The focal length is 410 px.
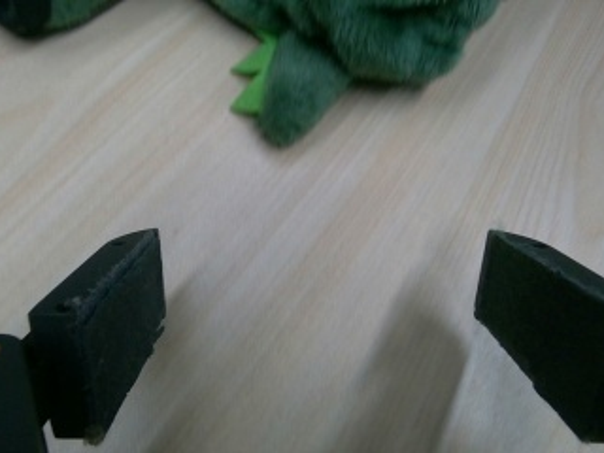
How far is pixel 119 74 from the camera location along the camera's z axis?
0.140 meters

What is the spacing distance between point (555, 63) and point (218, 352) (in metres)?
0.163

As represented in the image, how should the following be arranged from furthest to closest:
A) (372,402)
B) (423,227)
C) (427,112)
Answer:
1. (427,112)
2. (423,227)
3. (372,402)

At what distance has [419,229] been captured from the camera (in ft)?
0.404

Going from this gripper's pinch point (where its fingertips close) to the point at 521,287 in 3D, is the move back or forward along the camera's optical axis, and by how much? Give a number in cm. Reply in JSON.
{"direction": "back", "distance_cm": 3.2}

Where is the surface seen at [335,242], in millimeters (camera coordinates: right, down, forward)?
(9, 5, 119)

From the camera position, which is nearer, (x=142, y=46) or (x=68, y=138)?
(x=68, y=138)

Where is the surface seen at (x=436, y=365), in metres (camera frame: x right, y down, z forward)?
(0.034, 0.036, 0.106)

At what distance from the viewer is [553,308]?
0.074m

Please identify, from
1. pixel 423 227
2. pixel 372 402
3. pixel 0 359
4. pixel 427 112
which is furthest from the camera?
pixel 427 112

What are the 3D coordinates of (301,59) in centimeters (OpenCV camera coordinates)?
(0.0, -5.2, 12.7)

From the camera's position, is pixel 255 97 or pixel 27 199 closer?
pixel 27 199

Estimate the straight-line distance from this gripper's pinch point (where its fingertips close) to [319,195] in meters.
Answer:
0.020

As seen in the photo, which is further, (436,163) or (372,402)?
(436,163)

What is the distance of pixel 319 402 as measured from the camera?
3.92 inches

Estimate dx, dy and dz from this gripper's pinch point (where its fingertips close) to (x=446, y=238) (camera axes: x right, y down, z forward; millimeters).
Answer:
(38, -4, 9)

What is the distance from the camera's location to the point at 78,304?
59mm

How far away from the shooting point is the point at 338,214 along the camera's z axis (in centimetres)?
12.3

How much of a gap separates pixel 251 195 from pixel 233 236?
1.5 cm

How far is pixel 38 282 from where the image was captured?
106 mm

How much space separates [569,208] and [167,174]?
0.412 ft

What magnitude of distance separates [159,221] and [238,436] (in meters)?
0.061

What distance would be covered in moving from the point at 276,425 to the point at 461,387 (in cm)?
4.7

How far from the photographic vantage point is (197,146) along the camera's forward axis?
0.424 ft

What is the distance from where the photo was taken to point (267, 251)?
0.115 m

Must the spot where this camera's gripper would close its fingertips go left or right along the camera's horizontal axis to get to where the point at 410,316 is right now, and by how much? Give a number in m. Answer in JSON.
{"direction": "right", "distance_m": 0.024}

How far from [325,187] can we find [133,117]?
0.221 ft
